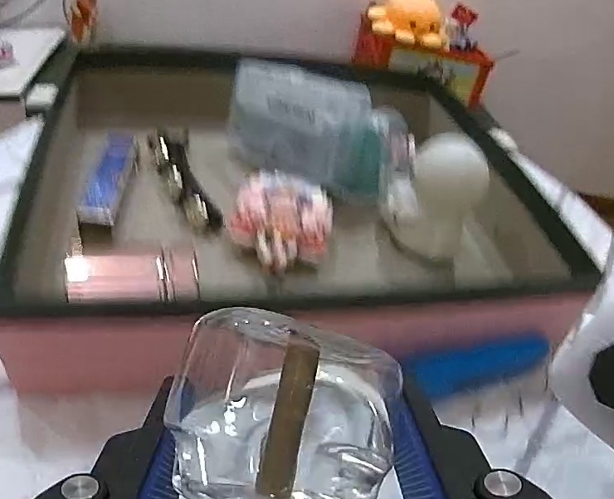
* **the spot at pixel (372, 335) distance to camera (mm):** 205
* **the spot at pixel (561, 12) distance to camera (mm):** 1354
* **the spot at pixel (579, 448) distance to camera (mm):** 219
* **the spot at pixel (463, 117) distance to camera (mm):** 356
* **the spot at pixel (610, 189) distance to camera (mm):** 1891
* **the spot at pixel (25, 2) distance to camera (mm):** 1098
